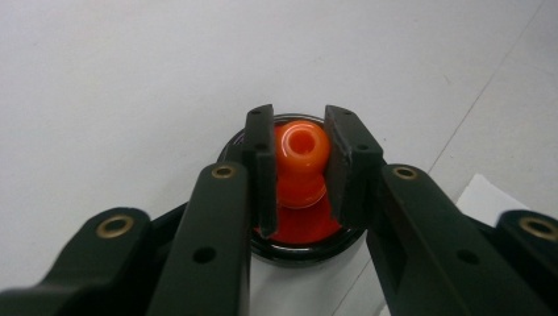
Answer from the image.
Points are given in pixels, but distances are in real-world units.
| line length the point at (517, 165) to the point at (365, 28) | 12.0 centimetres |
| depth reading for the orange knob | 10.2 centimetres |
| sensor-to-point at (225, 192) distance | 6.7 centimetres |
